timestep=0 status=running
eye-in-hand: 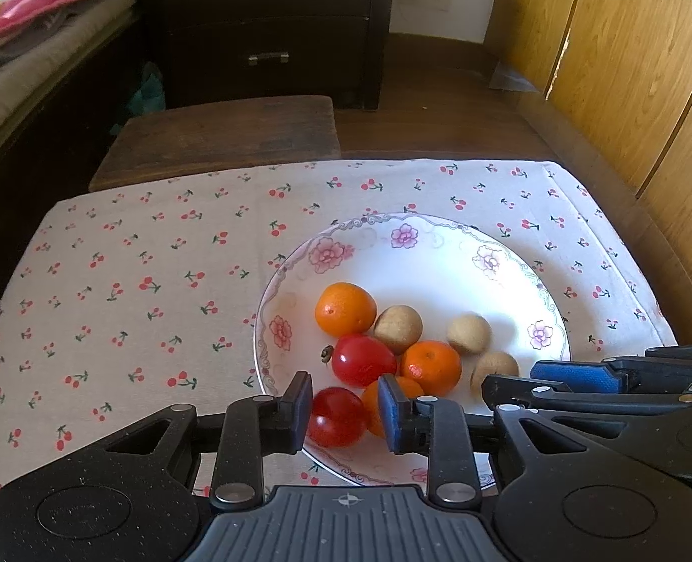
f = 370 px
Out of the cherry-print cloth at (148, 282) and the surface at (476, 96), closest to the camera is the cherry-print cloth at (148, 282).
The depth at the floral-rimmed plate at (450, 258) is 262 mm.
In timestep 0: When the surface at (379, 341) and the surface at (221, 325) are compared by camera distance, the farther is the surface at (221, 325).
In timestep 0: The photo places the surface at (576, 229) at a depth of 313 mm.
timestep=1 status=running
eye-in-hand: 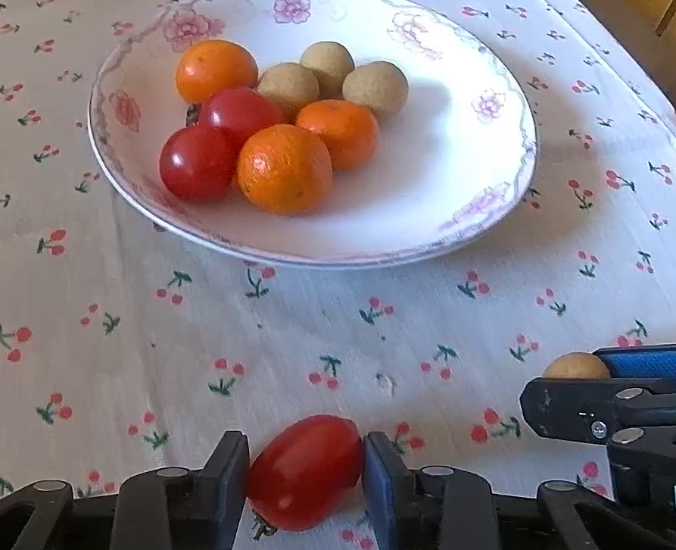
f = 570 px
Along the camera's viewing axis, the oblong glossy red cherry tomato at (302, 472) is 139 mm out.
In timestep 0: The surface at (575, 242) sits 301 mm from the camera.
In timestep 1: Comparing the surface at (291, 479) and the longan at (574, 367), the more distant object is the longan at (574, 367).
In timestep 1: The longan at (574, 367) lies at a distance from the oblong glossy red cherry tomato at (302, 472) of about 94 mm.
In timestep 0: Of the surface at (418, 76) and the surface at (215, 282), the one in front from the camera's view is the surface at (215, 282).
